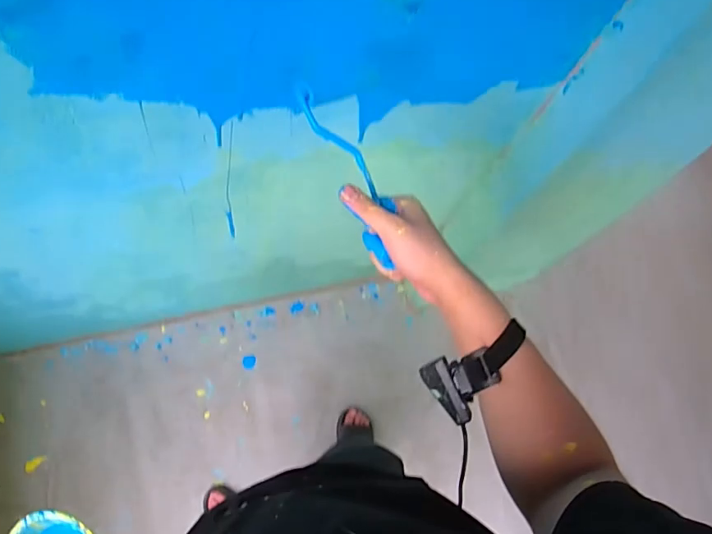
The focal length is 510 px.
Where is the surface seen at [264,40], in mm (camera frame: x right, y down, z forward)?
(-105, -278, 566)

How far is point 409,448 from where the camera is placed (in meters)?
1.617

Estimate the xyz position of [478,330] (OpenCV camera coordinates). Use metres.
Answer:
(0.111, 0.056, 0.445)

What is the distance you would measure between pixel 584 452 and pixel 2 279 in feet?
3.492

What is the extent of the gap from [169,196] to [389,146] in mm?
404

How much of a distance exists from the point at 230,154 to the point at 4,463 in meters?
1.298

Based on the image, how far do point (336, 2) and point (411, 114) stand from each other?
1.031 feet

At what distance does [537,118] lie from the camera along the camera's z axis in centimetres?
90.6

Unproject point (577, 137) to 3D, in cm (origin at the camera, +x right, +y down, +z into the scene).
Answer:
(43.7, -25.9, 90.2)

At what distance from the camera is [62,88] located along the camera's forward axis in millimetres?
512

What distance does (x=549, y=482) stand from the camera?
0.389 m

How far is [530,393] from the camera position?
0.417 meters

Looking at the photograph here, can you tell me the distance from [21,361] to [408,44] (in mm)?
1542

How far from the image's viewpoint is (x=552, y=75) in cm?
78.7

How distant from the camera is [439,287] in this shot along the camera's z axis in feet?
1.506

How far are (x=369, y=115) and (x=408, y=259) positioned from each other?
0.412 metres

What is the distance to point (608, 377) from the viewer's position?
1.794 m

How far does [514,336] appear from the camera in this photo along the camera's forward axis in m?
0.444
